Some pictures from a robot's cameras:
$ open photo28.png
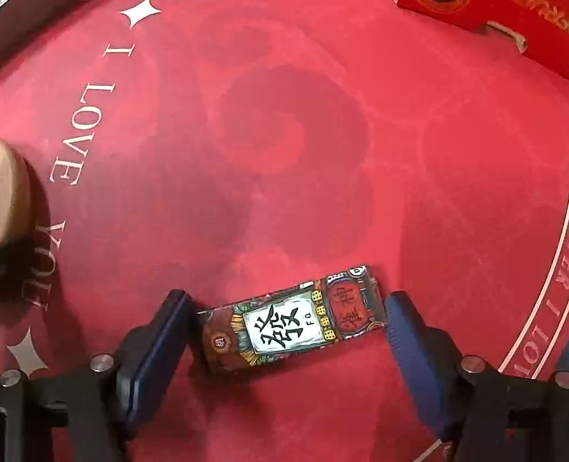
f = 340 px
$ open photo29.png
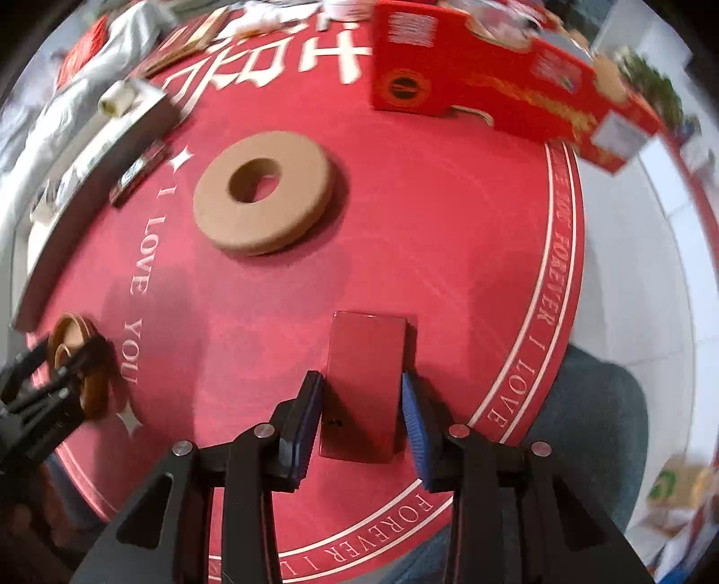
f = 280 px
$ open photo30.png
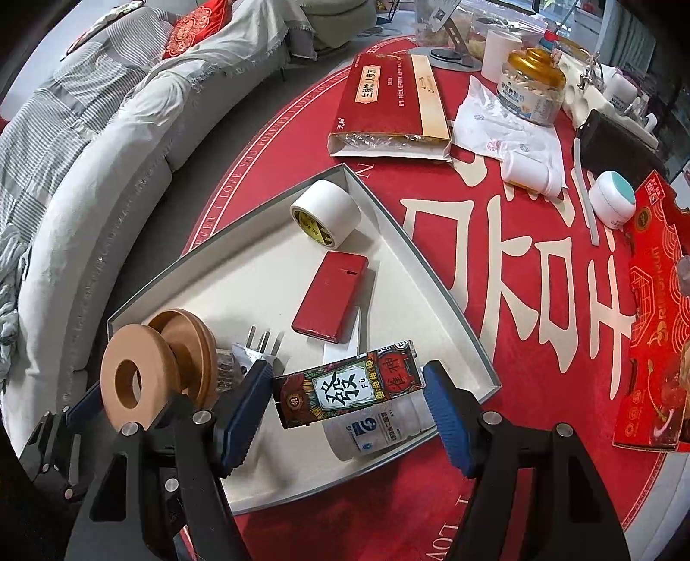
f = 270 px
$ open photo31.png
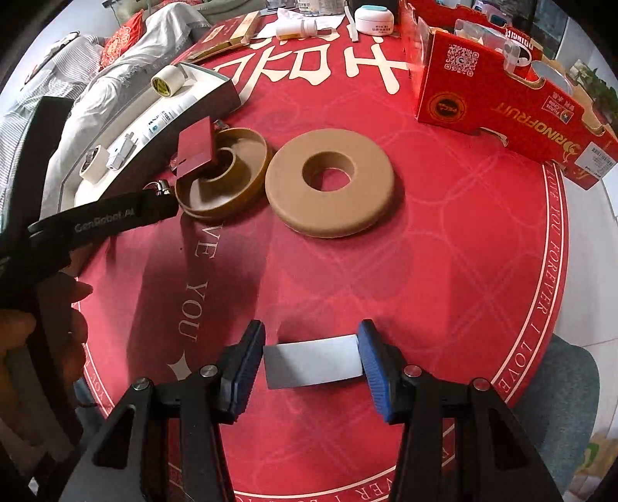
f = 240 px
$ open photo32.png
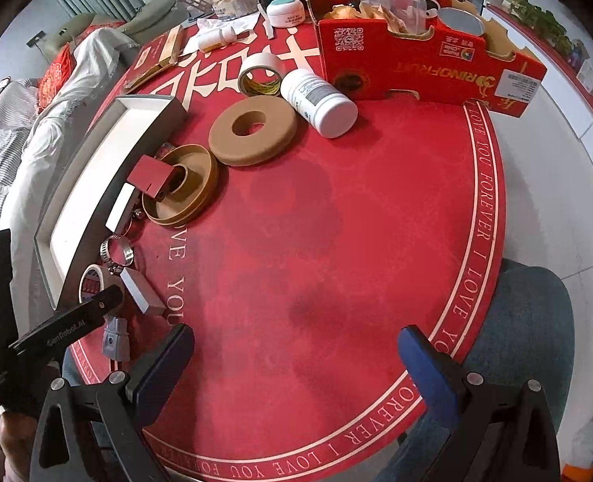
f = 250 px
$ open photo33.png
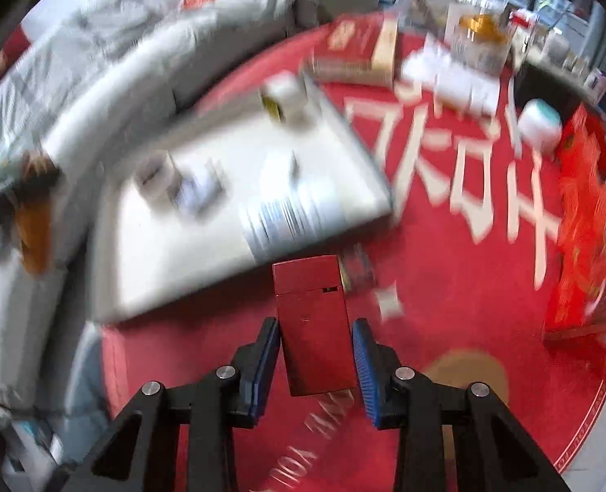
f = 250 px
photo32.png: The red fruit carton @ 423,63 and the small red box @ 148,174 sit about 26.8 cm from each other.
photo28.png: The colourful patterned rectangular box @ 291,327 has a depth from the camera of 11.1 cm.
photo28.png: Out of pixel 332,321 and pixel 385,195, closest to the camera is pixel 332,321.
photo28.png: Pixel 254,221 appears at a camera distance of 13.1 cm.
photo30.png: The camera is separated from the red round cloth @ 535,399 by 15.7 cm.
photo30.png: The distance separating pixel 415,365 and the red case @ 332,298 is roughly 8.4 cm.
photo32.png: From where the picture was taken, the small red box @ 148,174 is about 19.4 cm away.
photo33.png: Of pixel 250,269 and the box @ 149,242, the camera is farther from the box @ 149,242.
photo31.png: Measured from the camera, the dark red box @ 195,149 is 15.4 cm away.
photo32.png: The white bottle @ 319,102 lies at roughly 16.7 cm from the camera.
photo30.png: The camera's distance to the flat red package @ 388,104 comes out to 24.9 cm.
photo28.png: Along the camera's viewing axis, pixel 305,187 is 13.5 cm out.
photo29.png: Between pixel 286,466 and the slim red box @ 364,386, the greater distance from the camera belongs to the slim red box @ 364,386.
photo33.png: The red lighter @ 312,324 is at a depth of 10.8 cm.
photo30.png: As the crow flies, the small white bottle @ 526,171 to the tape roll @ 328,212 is 19.4 cm.
